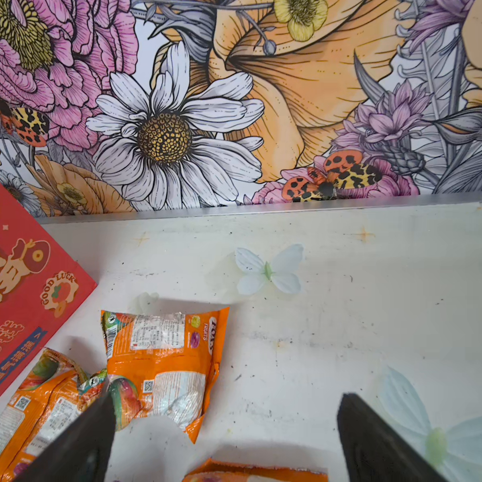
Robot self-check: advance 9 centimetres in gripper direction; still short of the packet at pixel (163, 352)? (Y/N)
Y
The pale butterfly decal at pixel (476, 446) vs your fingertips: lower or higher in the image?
In the image, the pale butterfly decal at pixel (476, 446) appears lower than the fingertips.
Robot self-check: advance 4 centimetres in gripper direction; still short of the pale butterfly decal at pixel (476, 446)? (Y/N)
Y
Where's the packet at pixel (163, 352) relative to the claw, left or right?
Left for the packet at pixel (163, 352).
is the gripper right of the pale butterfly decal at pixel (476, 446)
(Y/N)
N
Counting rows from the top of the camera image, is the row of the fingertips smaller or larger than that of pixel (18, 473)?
The row number is smaller for the fingertips.
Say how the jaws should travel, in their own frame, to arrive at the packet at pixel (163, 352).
Shift 6.8 centimetres left, 13.9 centimetres down and 16.2 centimetres forward.
